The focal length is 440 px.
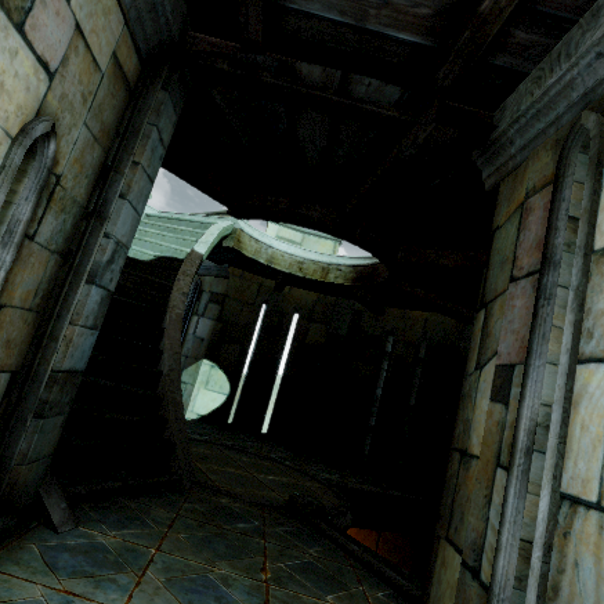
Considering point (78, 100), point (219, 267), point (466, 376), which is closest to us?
point (78, 100)

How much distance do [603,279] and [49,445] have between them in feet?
13.0

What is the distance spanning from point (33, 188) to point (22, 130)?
1.20 ft

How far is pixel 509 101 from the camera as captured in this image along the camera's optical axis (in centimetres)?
376

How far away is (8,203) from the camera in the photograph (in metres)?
2.48

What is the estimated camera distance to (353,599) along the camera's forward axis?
13.1 feet

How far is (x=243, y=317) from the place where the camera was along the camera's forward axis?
12.1 metres

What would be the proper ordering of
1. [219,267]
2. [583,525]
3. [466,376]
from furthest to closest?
[219,267]
[466,376]
[583,525]

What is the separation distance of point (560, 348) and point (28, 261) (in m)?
3.34

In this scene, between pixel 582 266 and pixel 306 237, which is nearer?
pixel 582 266

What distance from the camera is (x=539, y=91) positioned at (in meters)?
3.27

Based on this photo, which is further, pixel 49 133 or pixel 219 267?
pixel 219 267

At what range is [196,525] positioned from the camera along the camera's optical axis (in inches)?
177

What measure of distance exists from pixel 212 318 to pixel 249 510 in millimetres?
7058

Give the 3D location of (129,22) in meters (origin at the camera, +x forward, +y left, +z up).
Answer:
(3.11, 1.30, 2.09)

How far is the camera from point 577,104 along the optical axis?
3.04 m

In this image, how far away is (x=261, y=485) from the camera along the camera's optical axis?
22.6 feet

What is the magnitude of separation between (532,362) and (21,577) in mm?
3398

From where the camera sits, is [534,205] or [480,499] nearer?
[480,499]

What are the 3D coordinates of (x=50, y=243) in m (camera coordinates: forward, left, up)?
(2.97, 1.77, 0.42)

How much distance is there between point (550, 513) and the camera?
2.30 metres

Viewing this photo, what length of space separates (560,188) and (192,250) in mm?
6357

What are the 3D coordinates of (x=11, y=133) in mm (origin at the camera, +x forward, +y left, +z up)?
(2254, 1582, 922)
